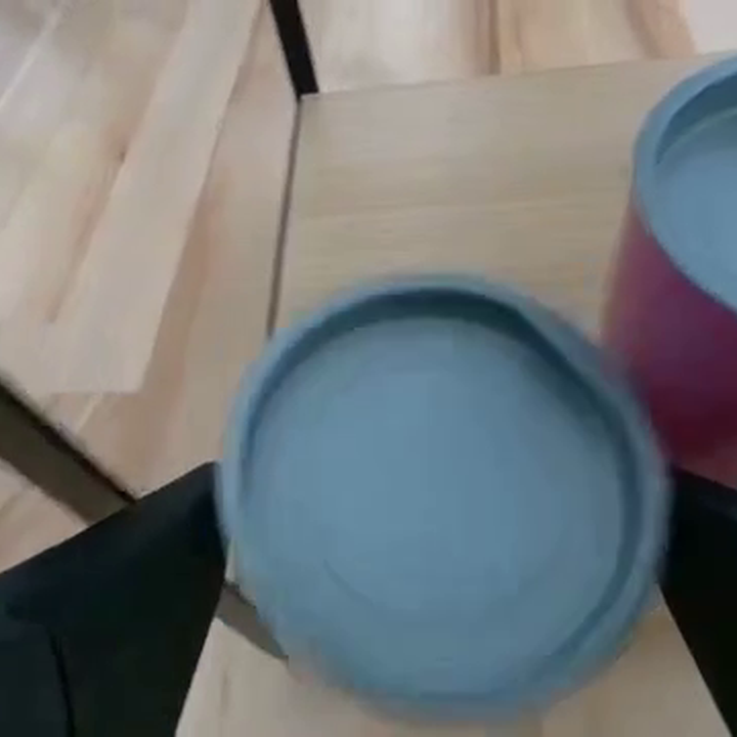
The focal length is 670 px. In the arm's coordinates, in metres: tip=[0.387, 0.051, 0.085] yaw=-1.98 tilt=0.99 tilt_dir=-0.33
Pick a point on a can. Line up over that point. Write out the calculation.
Can: pixel (443, 482)
Going straight down, the gripper lands at: (446, 485)
Gap right in the picture ≈ 0.000 m
Gap up in the picture ≈ -0.008 m
Picture right, in the arm's axes = (cos(yaw), sin(yaw)) = (cos(-1.98), sin(-1.98)) = (-0.398, -0.917)
Picture up, in the arm's axes = (-sin(yaw), cos(yaw)) = (0.917, -0.398)
Move = gap right × picture right + gap up × picture up = 0.000 × (-0.398, -0.917) + (-0.008) × (0.917, -0.398) = (-0.007, 0.003) m
Target = tip + move = (0.387, 0.051) + (-0.007, 0.003) = (0.380, 0.054) m
Distance to move = √((-0.007)² + 0.003²) = 0.008 m
Lined up before the move (within 0.02 m)? 0.008 < 0.02, so yes
